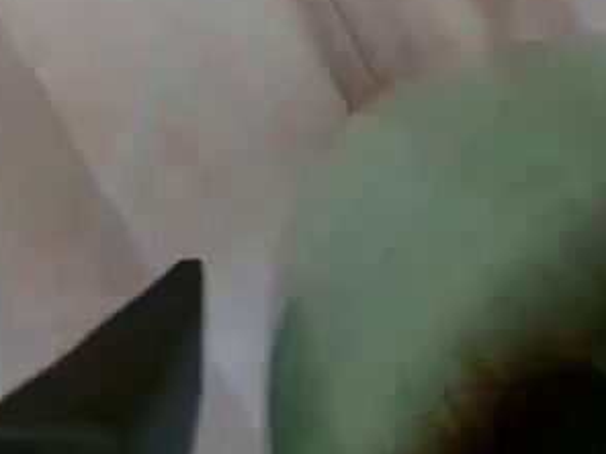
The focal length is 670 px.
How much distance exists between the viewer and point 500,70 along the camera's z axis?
13.7 cm

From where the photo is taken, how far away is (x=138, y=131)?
0.13 metres

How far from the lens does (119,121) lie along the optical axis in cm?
12.9

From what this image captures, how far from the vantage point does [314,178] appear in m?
0.14

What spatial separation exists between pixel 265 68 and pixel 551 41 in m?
0.06

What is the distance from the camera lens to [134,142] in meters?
0.13

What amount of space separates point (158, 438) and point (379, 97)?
9.0 centimetres

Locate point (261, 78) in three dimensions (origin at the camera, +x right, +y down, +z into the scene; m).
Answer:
(-0.009, -0.030, 0.132)

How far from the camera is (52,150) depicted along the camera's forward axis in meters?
0.13

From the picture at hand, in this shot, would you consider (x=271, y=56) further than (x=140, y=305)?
Yes

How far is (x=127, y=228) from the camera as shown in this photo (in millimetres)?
134

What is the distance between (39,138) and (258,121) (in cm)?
4.4

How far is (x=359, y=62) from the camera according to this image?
0.14 meters

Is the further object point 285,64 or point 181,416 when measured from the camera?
point 285,64

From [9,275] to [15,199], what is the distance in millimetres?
16

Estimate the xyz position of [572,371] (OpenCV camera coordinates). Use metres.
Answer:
(0.027, 0.014, 0.072)

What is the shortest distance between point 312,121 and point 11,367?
0.08 metres

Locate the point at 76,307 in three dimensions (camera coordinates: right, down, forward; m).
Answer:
(-0.047, 0.017, 0.136)

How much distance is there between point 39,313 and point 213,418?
44 mm

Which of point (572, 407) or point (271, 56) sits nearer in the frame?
point (572, 407)

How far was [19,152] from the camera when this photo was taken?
0.415 feet
